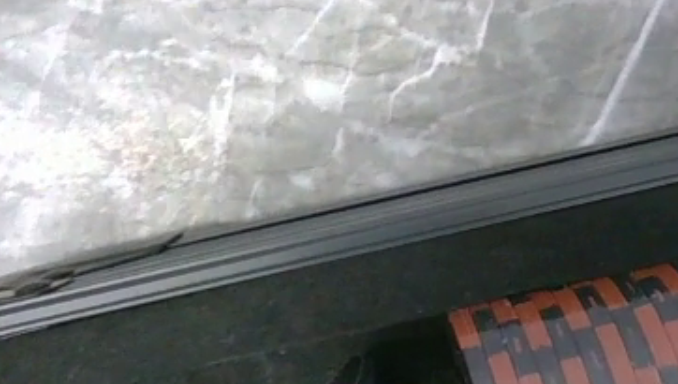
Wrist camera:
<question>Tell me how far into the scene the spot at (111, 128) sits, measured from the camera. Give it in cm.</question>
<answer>17.9 centimeters</answer>
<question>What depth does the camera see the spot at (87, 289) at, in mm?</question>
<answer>128 millimeters</answer>
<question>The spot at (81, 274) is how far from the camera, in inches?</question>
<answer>5.3 inches</answer>
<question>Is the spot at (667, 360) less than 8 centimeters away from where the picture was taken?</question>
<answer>no</answer>
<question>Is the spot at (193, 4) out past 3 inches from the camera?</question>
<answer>yes</answer>
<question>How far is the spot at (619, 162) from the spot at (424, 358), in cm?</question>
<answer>4.6 centimeters</answer>
